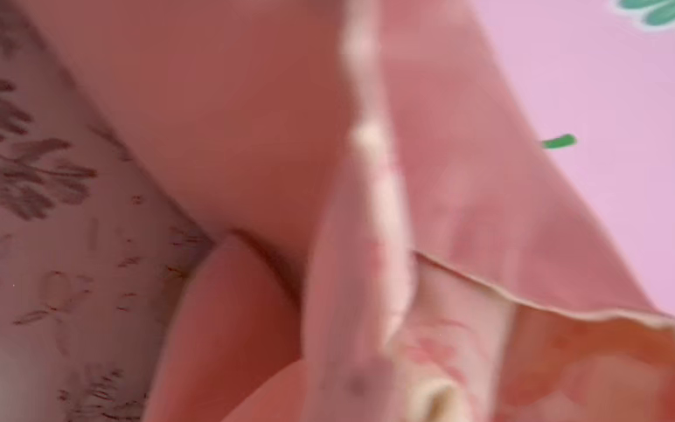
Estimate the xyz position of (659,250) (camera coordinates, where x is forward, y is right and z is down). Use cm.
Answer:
(53.9, 24.4, 3.7)

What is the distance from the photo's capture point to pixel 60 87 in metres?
0.14

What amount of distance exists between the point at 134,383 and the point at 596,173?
1.237 feet

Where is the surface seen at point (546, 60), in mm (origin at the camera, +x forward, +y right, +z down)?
(374, 105, -69)

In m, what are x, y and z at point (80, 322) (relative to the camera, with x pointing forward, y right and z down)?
(0.145, -0.069, 0.027)

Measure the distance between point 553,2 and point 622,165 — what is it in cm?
14.9

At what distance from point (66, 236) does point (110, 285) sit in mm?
20

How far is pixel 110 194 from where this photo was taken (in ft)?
0.51

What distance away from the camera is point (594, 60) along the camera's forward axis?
370 mm

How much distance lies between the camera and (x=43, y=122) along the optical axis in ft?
0.45

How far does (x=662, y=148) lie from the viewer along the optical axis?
16.79 inches

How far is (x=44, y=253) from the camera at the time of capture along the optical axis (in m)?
0.14

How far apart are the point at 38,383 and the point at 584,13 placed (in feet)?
1.00

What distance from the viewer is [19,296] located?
128mm

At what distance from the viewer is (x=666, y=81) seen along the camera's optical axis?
0.38 m

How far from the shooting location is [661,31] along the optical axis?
0.35 meters
